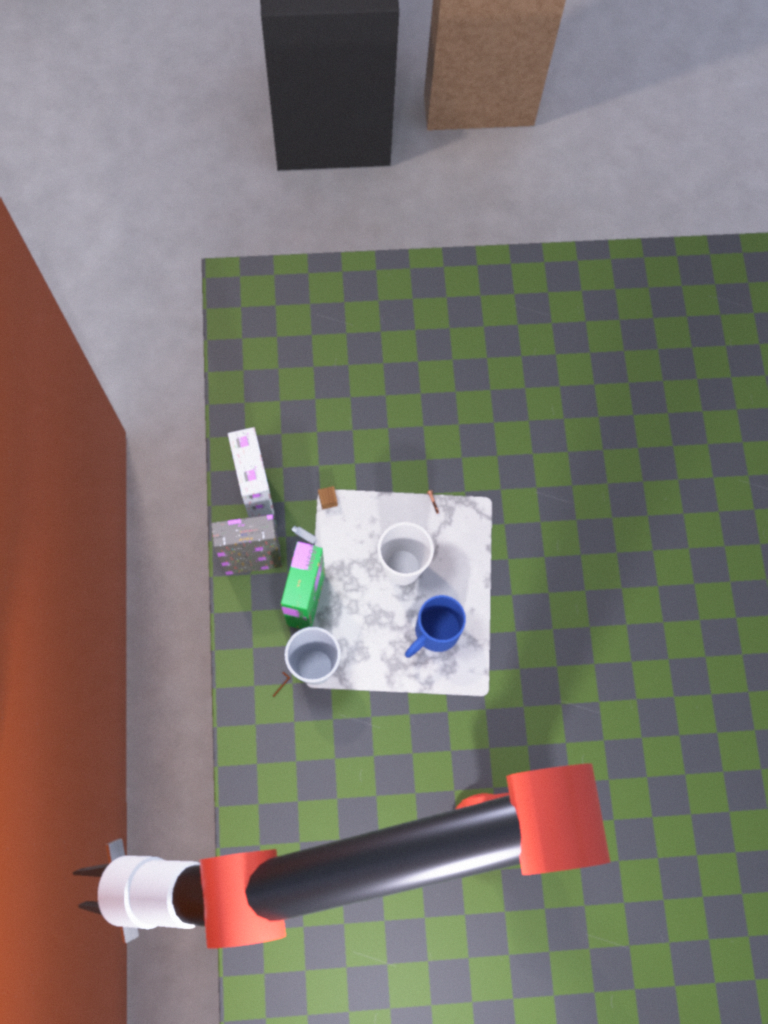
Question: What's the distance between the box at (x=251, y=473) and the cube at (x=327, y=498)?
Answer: ~19 centimetres

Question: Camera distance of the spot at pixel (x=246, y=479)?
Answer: ~154 centimetres

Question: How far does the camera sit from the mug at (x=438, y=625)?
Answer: ~168 centimetres

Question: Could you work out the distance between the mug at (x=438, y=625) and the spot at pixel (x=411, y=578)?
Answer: ~10 centimetres

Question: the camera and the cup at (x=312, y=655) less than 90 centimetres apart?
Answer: Nope

